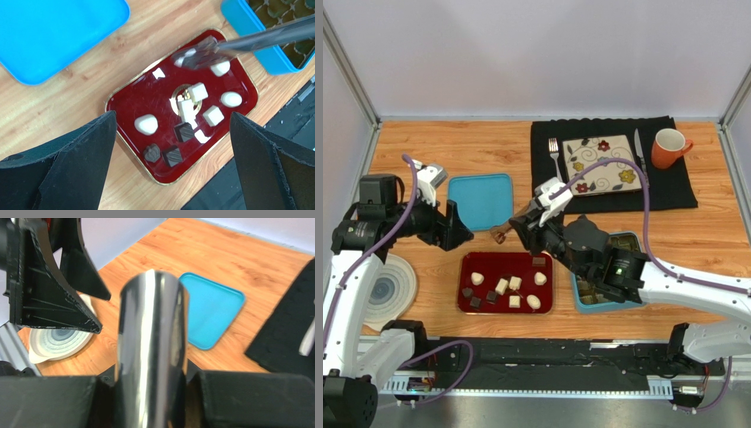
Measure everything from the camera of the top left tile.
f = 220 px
**Question:** For my lab report, what is the width of the tray at column 132, row 100?
**Answer:** Something like 23.8 cm.

**Question:** Judging by the image, how wide do you think the chocolates at column 213, row 115 is?
**Answer:** Somewhere near 2.9 cm.

